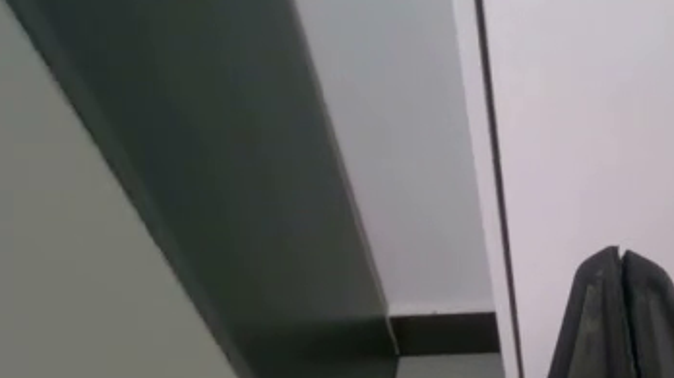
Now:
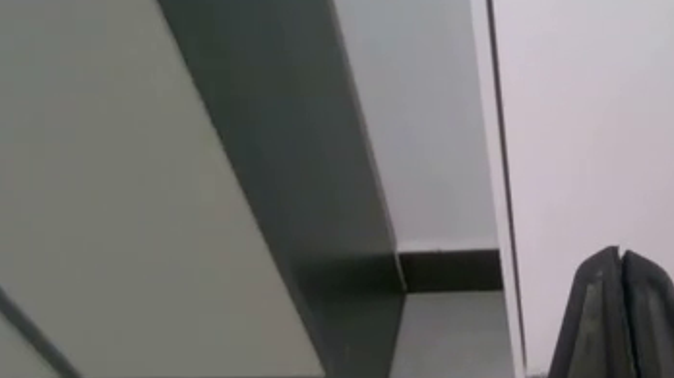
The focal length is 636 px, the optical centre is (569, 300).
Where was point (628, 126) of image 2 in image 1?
[660, 231]
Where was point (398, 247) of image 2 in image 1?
[389, 310]
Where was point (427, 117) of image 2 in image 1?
[419, 174]
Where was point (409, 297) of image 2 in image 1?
[402, 361]
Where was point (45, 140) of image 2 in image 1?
out of view
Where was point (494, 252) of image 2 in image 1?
[491, 315]
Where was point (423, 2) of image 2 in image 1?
[413, 52]
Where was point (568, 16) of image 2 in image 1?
[590, 110]
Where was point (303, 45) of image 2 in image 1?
[272, 111]
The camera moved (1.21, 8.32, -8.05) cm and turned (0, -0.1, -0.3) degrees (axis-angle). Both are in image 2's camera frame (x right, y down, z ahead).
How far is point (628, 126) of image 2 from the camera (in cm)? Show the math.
Match in image 1: (660, 231)
Lens distortion: small
Without the rotation = (660, 231) rotated by (0, 0.1, 0.3) degrees = (661, 231)
Disparity in y = 231 - 126 = 105 px
Pixels from centre = 231 - 300 = -69 px
Depth = (focal length * move down - pixels from centre * move ahead) / disparity = (636 * 8.32 - (-69) * (-8.05)) / 105 = (5291.52 - 555.45) / 105 = 4736.07 / 105 = 45.1 cm
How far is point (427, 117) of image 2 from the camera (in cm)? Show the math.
Match in image 1: (419, 174)
Lens distortion: small
Without the rotation = (419, 174) rotated by (0, 0.1, 0.3) degrees = (421, 173)
Disparity in y = 173 - 117 = 56 px
Pixels from centre = 173 - 300 = -127 px
Depth = (focal length * move down - pixels from centre * move ahead) / disparity = (636 * 8.32 - (-127) * (-8.05)) / 56 = (5291.52 - 1022.35) / 56 = 4269.17 / 56 = 76.2 cm
